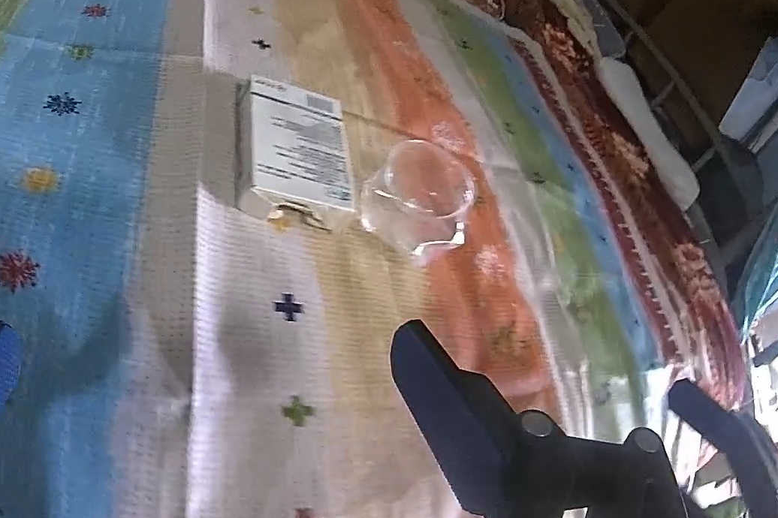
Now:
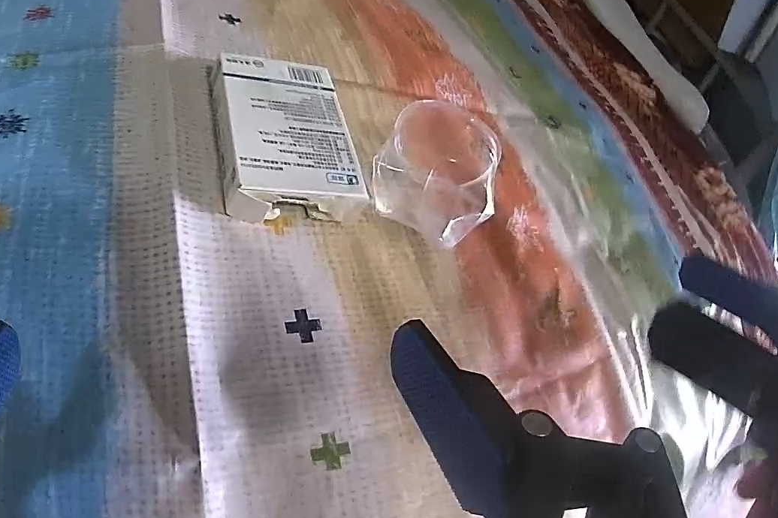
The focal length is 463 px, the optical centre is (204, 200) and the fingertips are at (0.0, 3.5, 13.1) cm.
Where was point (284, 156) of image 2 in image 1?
[292, 168]
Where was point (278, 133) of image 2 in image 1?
[290, 149]
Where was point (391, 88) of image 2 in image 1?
[392, 125]
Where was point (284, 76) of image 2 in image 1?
[301, 102]
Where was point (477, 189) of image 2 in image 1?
[451, 222]
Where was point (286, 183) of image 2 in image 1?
[291, 190]
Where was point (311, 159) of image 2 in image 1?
[314, 174]
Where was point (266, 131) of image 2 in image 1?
[281, 145]
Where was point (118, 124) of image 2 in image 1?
[157, 121]
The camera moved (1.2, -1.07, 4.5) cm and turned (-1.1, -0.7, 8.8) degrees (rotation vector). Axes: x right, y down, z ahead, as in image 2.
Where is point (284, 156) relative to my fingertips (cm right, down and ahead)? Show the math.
In image 1: (292, 168)
Lens distortion: small
With the camera's turn undone = (292, 168) rotated by (1.1, 0.7, -8.8) degrees = (291, 145)
Parallax in y = 145 - 156 = -11 px
Pixels from centre = 145 - 200 = -55 px
Depth = (focal length * move down - pixels from centre * move ahead) / parallax = (463 * (-1.07) - (-55) * 4.5) / (-11) = (-495.41 - (-247.5)) / (-11) = -247.91 / (-11) = 22.5 cm
Right of the camera = (x - centre x) * depth / focal length = (284 - 204) * 22.5 / 463 = 3.9 cm
Down from the camera = (y - centre y) * depth / focal length = (156 - 200) * 22.5 / 463 = -2.1 cm
From the fingertips = (right, down, depth) - fingertips = (3.9, -2.1, 22.5) - (0.0, 3.5, 13.1) = (3.9, -5.6, 9.4) cm
Between the fingers? no
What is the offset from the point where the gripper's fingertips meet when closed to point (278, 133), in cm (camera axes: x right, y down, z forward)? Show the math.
In image 1: (290, 149)
Lens distortion: small
With the camera's turn undone = (290, 149) rotated by (1.1, 0.7, -8.8) degrees = (287, 127)
Parallax in x = 287 - 278 = 9 px, too small to triangulate
Depth by eye ≈ 23.2 cm
Right of the camera = (x - centre x) * depth / focal length = (278 - 204) * 23.2 / 463 = 3.7 cm
Down from the camera = (y - centre y) * depth / focal length = (133 - 200) * 23.2 / 463 = -3.4 cm
From the fingertips = (right, down, depth) - fingertips = (3.7, -3.4, 23.2) - (0.0, 3.5, 13.1) = (3.7, -6.9, 10.1) cm
Between the fingers? no
